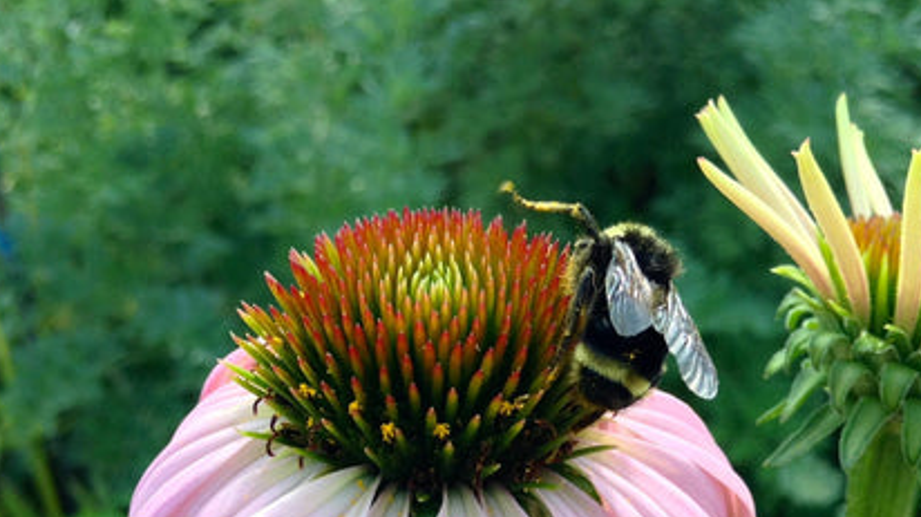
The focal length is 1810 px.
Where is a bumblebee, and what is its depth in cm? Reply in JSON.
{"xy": [624, 312], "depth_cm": 18.4}
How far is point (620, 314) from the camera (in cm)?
18.4
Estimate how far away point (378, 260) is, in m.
0.20
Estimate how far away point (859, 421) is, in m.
0.19
